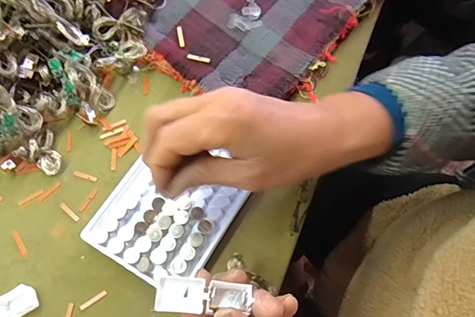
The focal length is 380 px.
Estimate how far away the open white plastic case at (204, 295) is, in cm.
22.3
